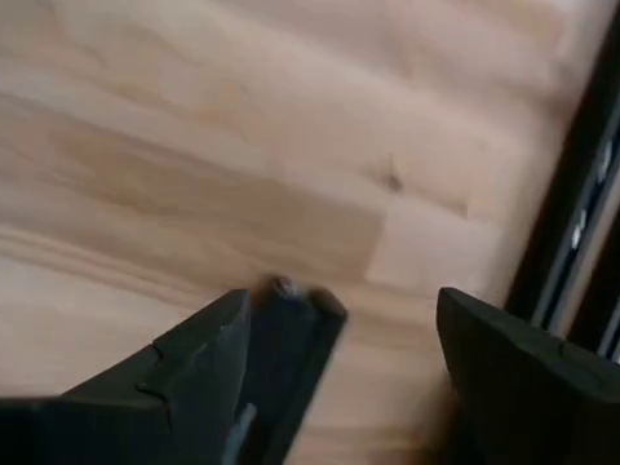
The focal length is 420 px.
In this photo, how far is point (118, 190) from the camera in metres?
0.168

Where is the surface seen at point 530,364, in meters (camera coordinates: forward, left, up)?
(0.069, -0.036, -0.022)

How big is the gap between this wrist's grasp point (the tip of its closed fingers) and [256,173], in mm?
93

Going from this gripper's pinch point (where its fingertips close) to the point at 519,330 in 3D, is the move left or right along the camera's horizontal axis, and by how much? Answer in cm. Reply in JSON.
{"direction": "right", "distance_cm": 3.0}

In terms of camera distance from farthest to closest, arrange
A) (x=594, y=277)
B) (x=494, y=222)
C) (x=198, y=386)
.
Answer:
(x=594, y=277), (x=494, y=222), (x=198, y=386)

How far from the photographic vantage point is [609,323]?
265 millimetres

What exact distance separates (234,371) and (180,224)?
0.102m

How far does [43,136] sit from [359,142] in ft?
0.425

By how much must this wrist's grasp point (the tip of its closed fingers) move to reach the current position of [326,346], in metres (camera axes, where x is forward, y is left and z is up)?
(0.096, 0.002, -0.037)

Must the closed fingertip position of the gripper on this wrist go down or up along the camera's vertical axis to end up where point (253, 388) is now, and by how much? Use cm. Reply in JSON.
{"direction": "down", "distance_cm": 5.4}

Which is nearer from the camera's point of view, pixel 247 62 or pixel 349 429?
pixel 247 62

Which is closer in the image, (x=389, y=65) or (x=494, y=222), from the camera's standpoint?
(x=389, y=65)

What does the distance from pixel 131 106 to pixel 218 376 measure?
0.412 feet

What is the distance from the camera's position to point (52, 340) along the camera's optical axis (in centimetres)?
17.2

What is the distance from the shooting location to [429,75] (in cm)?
19.8

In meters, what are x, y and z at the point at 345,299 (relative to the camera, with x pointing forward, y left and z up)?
(0.209, -0.018, -0.033)

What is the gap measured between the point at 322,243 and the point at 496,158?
0.103 meters

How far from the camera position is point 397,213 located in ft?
0.683

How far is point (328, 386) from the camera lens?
21.8 centimetres

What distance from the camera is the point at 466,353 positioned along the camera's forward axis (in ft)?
0.294

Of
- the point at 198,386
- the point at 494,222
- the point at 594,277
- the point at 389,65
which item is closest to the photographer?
the point at 198,386

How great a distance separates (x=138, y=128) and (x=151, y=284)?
0.214ft

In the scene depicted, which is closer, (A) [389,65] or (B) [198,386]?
(B) [198,386]

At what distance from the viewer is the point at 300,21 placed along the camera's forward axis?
0.176m

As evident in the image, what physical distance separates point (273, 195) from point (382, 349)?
10.2 cm

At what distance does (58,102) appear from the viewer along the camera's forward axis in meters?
0.156

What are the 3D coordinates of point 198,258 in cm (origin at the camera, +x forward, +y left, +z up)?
(18.4, 4.9, -1.2)
